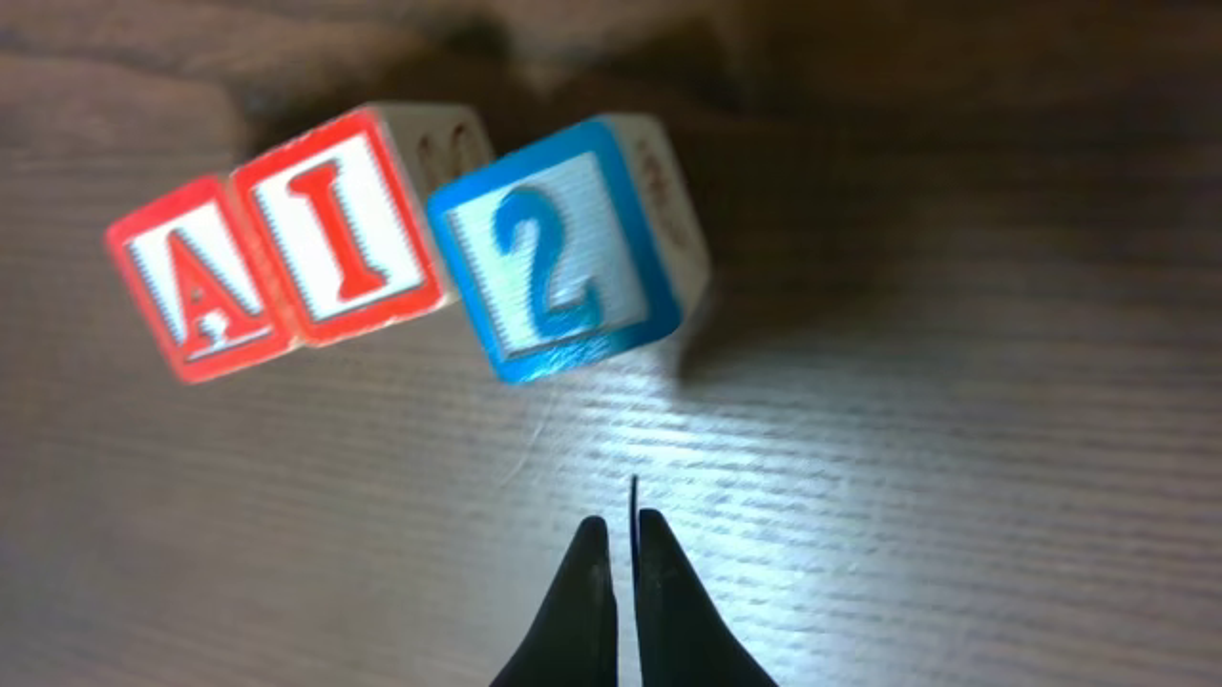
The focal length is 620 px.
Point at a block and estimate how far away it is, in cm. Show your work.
Position in the image: (566, 228)
Endpoints: (534, 145), (616, 351)
Size in pixels = sqrt((616 - 534)**2 + (351 - 145)**2) = 222 px
Physical size ~ 2.9 cm
Depth = focal length * physical size / size in pixels = 620 * 2.9 / 222 = 8.1 cm
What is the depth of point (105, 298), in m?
0.151
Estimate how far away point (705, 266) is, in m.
0.106
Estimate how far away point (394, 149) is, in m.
0.086
